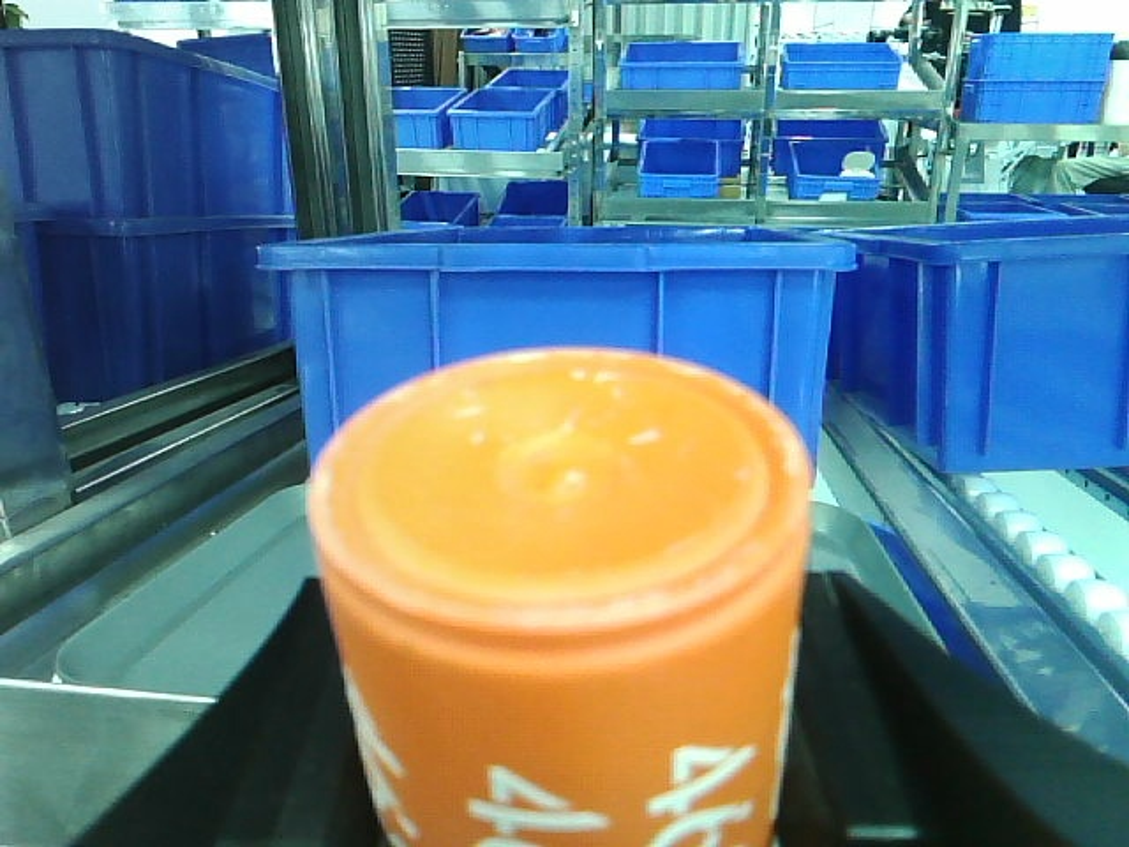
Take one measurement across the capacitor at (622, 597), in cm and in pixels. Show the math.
True size: about 4.2 cm
Opposite edges: (325, 597), (803, 597)
Apparent size = 803 - 325 = 478 px
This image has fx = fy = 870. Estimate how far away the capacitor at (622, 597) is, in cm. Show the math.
Distance = focal length * true size / apparent size = 870 * 4.2 / 478 = 7.6 cm
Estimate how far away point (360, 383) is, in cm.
56.0
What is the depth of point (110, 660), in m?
0.373
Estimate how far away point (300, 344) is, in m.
0.555
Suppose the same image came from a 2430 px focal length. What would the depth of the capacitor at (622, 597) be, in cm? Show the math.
Distance = focal length * true size / apparent size = 2430 * 4.2 / 478 = 21.4 cm
